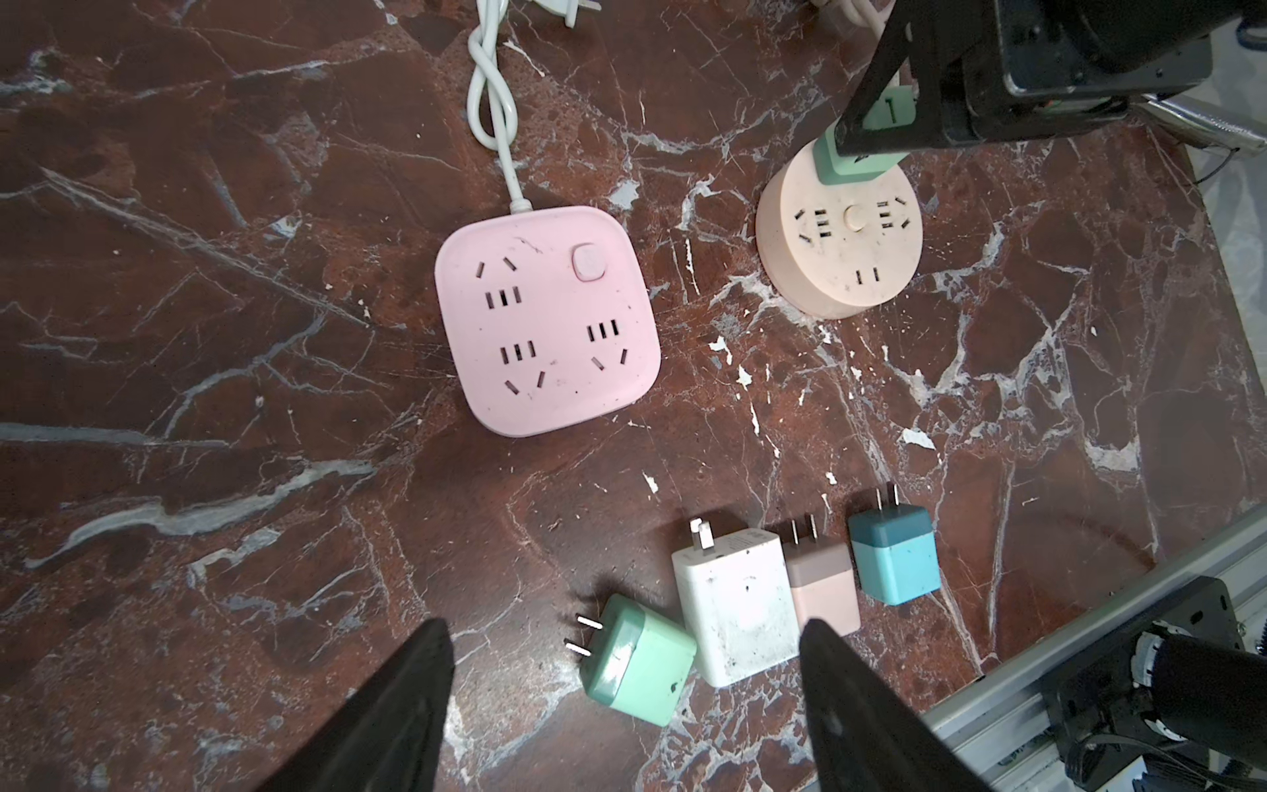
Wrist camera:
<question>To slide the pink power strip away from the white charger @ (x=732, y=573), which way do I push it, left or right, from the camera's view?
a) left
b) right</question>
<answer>a</answer>
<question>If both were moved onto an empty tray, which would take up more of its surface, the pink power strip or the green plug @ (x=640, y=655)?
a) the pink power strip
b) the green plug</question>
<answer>a</answer>
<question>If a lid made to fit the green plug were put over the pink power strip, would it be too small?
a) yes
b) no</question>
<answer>a</answer>
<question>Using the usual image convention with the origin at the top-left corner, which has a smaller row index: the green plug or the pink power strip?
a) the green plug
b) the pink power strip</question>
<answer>b</answer>
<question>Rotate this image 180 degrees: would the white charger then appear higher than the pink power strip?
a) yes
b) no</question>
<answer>a</answer>
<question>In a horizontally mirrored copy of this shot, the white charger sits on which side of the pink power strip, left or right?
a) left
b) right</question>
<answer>a</answer>
